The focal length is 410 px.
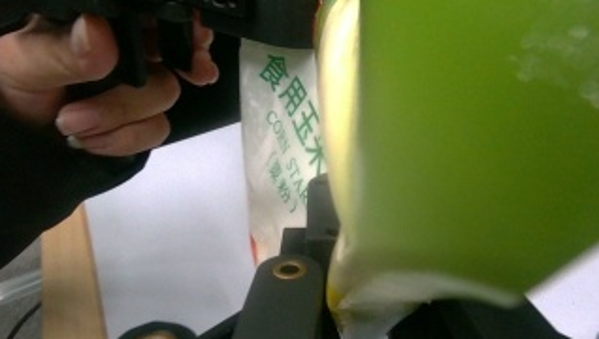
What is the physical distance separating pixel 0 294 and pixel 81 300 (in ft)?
3.485

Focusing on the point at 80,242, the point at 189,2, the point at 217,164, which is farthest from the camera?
the point at 217,164

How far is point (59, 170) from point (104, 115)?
50 millimetres

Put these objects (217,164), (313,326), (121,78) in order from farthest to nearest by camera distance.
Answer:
1. (217,164)
2. (121,78)
3. (313,326)

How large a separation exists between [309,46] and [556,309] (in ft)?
0.990

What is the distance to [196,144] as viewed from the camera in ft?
1.907

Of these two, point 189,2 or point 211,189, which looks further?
point 211,189

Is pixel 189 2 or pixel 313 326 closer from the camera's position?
pixel 313 326

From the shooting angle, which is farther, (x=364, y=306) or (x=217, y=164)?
(x=217, y=164)

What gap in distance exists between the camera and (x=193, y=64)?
173 millimetres

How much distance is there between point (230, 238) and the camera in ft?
1.361

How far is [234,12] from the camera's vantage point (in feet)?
0.392

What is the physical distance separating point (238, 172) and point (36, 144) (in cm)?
32.3

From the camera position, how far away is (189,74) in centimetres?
17.6

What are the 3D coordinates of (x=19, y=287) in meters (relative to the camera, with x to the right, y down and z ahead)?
(-0.822, 0.348, 1.210)

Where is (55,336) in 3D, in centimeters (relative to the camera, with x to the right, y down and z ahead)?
(-22.0, 15.1, 36.8)

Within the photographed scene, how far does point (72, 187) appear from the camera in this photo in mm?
211

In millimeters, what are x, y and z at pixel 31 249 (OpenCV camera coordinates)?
(-873, 262, 1344)

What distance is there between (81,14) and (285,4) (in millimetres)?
68

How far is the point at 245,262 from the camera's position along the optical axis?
384mm

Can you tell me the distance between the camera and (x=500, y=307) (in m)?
0.062

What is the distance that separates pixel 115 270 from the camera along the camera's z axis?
396 mm

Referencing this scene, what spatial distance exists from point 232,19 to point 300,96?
1.18 inches
